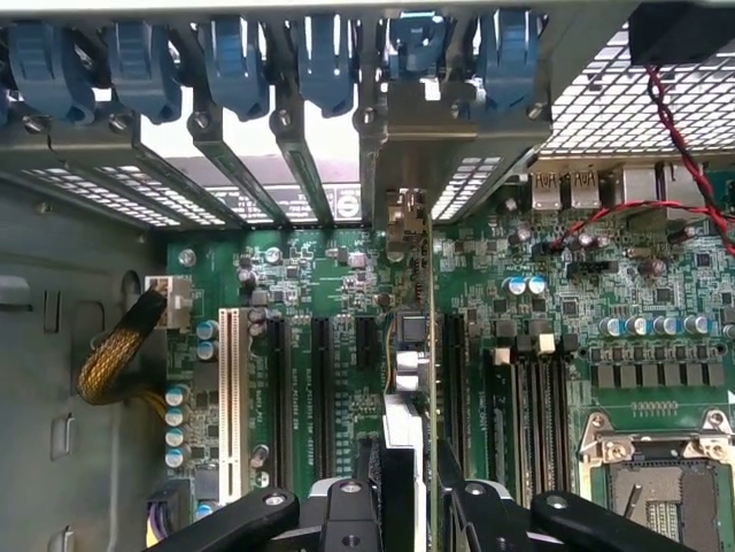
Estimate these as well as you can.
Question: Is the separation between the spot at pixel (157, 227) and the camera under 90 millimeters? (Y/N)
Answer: N.

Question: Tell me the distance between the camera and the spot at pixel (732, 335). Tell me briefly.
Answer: Looks like 213 millimeters.

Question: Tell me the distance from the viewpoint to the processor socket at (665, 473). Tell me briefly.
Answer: Roughly 208 millimeters from the viewpoint.

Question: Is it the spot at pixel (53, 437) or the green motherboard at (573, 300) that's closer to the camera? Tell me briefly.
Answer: Looks like the spot at pixel (53, 437).

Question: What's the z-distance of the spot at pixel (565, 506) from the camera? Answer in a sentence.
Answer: I'd say 89 millimeters.

